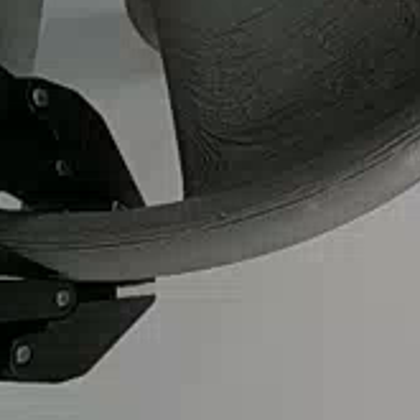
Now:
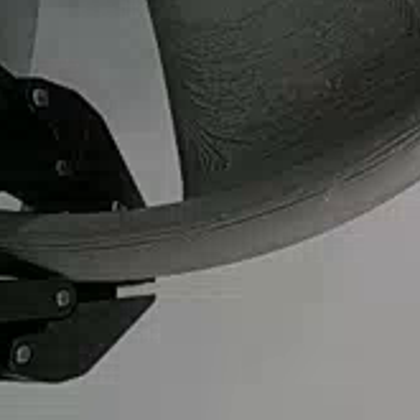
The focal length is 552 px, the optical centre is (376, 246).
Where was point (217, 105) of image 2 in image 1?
moved
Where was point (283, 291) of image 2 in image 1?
[264, 293]
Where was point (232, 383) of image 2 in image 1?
[224, 356]
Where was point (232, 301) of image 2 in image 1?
[227, 299]
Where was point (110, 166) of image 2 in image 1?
on the gripper
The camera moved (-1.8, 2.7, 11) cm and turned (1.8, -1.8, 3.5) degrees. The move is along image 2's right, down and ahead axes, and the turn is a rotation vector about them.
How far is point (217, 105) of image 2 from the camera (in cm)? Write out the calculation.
In image 1: it moved, so can't triangulate
Depth by eye ≈ 13.1 cm
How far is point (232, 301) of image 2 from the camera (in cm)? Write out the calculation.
In image 1: (227, 299)
Lens distortion: small
Corrected for the turn = (227, 299) rotated by (-1.8, 1.8, -3.5) degrees = (249, 325)
Parallax in y = 325 - 301 = 24 px
Pixels from centre = 325 - 246 = 79 px
Depth = (focal length * move down - pixels from centre * move ahead) / parallax = (552 * 2.7 - 79 * 11) / 24 = (1490.4 - 869) / 24 = 621.4 / 24 = 25.9 cm
